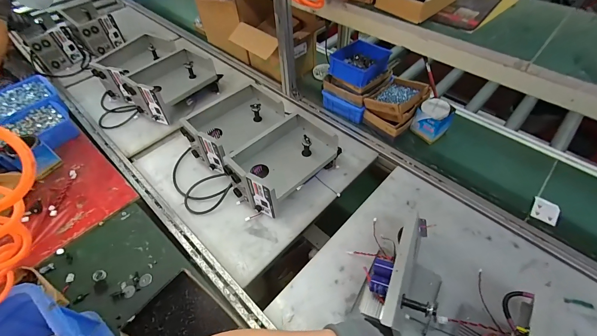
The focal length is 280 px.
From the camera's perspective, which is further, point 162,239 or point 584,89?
point 162,239

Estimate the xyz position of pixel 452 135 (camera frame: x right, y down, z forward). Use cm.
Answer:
(55.7, -11.6, 102.3)

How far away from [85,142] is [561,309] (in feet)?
4.798

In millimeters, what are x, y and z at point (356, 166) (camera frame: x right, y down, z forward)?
(189, -5, 918)

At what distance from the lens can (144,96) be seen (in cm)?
97.7

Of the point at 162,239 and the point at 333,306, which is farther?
the point at 162,239

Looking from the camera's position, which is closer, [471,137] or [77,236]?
[77,236]

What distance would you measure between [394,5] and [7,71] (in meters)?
1.511

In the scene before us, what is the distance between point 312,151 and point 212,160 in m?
0.315

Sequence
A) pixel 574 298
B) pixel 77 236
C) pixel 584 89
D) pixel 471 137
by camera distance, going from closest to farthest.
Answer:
pixel 584 89 < pixel 574 298 < pixel 77 236 < pixel 471 137

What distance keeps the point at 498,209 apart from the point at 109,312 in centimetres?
102.9

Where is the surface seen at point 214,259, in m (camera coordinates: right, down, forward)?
(-0.218, 0.238, 0.734)

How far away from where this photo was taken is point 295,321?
25.15 inches

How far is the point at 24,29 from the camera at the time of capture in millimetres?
1274

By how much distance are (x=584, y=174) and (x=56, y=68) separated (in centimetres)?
207.4

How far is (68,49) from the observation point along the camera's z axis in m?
1.291

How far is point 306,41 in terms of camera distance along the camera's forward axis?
111.6 centimetres

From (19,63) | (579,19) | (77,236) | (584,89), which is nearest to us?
(584,89)

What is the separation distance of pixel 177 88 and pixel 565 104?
1.120 metres

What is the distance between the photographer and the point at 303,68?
1.189 meters

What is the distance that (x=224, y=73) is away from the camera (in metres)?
1.259

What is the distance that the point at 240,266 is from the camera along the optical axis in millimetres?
717

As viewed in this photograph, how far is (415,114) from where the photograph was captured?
926mm
